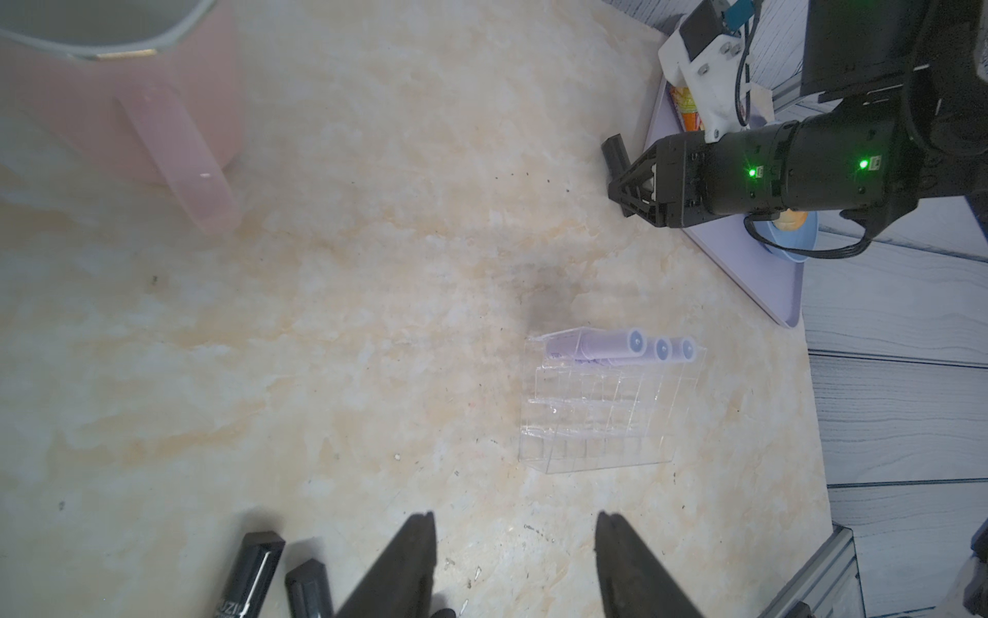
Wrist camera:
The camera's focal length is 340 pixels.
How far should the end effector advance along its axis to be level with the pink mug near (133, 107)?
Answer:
~5.7 centimeters
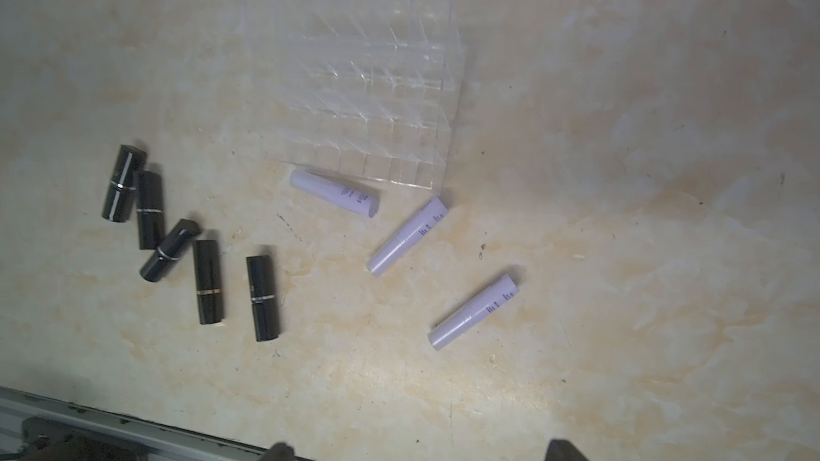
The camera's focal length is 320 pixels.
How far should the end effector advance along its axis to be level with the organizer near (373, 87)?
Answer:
~24.0 centimeters
